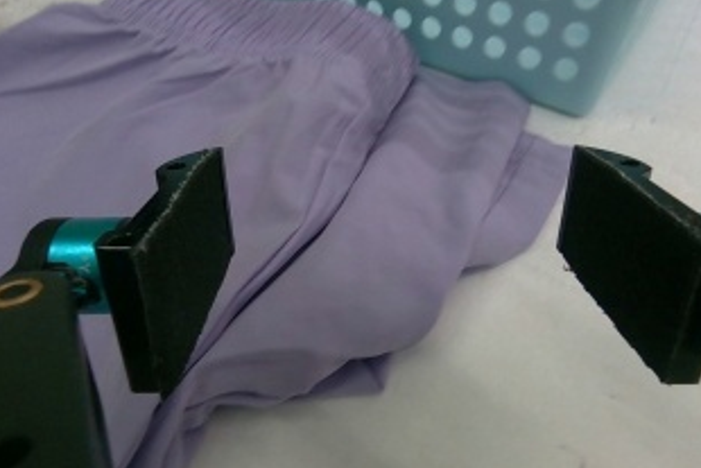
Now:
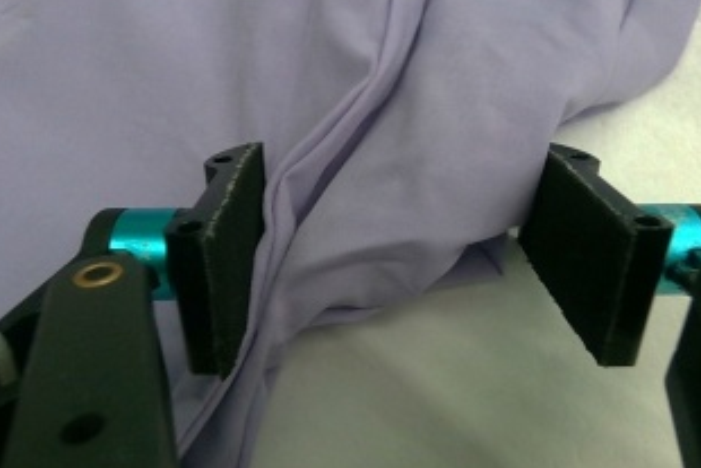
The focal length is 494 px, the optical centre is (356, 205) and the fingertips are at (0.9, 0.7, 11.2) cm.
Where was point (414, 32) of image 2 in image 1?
[341, 198]
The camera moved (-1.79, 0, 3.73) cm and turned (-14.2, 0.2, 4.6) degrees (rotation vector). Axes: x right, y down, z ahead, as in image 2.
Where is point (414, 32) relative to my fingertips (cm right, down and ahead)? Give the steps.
Same point in image 1: (341, 198)
Lens distortion: small
Without the rotation = (341, 198) rotated by (14.2, -0.2, -4.6) degrees = (333, 74)
Shift in x = 333 - 414 = -81 px
Pixels from centre = 333 - 356 = -23 px
Depth = (focal length × move right - pixels from centre × move ahead) / shift = (494 × (-1.79) - (-23) × 3.73) / (-81) = (-884.26 - (-85.79)) / (-81) = -798.47 / (-81) = 9.9 cm
Right of the camera = (x - centre x) × depth / focal length = (414 - 356) × 9.9 / 494 = 1.2 cm
Down from the camera = (y - centre y) × depth / focal length = (32 - 205) × 9.9 / 494 = -3.5 cm
From the fingertips = (right, down, depth) - fingertips = (1.2, -3.5, 9.9) - (0.9, 0.7, 11.2) = (0.3, -4.2, -1.3) cm
Between the fingers? no
